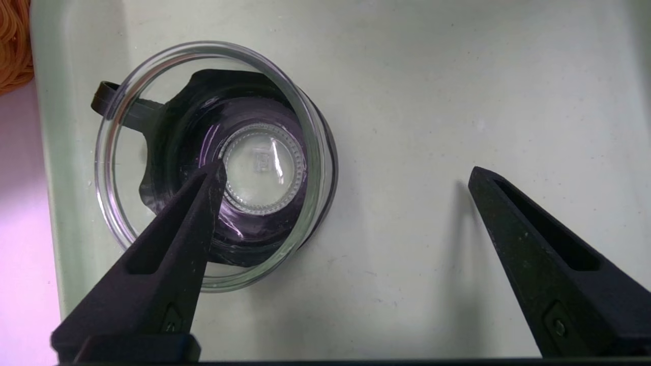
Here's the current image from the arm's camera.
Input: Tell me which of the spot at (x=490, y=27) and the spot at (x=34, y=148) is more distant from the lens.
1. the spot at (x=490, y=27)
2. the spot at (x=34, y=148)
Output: 2
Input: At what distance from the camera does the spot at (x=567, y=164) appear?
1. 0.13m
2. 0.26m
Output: 1
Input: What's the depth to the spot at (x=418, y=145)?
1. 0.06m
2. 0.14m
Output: 2
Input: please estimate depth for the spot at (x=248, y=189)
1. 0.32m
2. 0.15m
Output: 2
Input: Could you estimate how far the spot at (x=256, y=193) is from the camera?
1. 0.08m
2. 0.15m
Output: 2
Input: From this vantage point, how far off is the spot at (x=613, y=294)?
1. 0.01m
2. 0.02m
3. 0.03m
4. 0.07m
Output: 4
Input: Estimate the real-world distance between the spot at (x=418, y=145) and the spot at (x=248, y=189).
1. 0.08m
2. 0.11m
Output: 1
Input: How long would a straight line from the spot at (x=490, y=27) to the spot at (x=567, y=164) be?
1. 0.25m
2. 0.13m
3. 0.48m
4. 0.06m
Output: 4
